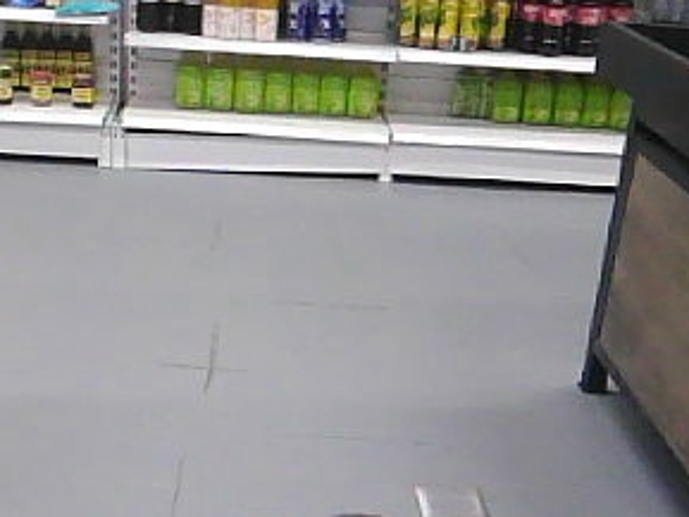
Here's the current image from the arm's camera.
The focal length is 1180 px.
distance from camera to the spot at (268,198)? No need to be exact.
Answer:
about 373 cm
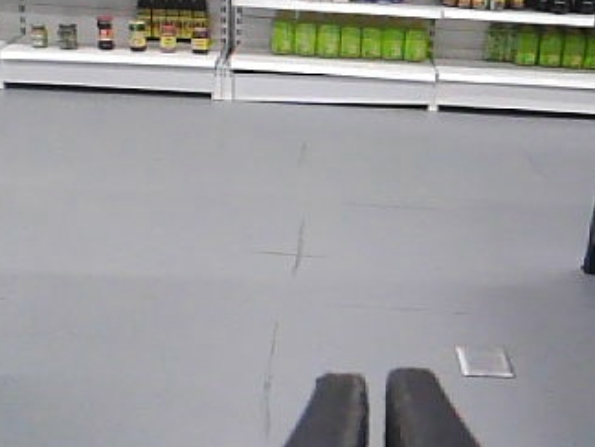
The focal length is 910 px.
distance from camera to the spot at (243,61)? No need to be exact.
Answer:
about 396 cm
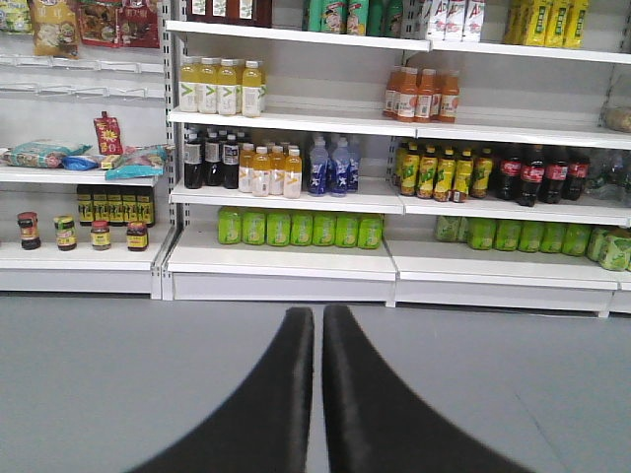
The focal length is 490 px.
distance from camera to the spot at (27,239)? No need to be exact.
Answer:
about 184 cm
